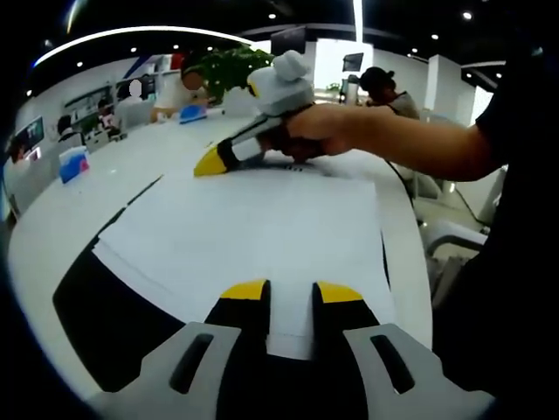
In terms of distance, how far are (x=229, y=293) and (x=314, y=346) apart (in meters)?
0.060

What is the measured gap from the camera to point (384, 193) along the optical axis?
0.233 m

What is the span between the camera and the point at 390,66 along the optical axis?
11.180 feet

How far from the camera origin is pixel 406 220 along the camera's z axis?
18.8 cm

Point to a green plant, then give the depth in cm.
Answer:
[227, 66], 49.4 cm

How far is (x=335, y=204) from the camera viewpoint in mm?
200

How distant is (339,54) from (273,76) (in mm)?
5365

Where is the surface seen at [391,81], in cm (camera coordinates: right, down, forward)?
(56.3, -66.8, 72.3)

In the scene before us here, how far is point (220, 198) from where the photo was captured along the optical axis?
0.668ft

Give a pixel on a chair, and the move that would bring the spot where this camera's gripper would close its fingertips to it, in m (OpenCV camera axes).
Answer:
[445, 236], offset (0.347, 0.019, 0.166)

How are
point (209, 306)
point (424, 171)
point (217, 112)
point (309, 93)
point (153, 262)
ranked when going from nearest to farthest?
1. point (209, 306)
2. point (153, 262)
3. point (309, 93)
4. point (424, 171)
5. point (217, 112)

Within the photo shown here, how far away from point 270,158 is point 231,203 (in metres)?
0.123

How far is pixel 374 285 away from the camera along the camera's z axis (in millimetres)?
120

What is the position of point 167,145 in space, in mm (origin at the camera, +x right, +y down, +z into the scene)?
(-316, -154, 390)

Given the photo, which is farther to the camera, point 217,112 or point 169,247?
point 217,112

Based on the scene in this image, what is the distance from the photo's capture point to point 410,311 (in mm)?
100

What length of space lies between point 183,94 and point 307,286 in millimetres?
1328

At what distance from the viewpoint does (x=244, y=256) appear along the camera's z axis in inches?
5.56

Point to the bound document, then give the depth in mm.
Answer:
(253, 219), 177 mm

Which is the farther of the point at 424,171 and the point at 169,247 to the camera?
the point at 424,171
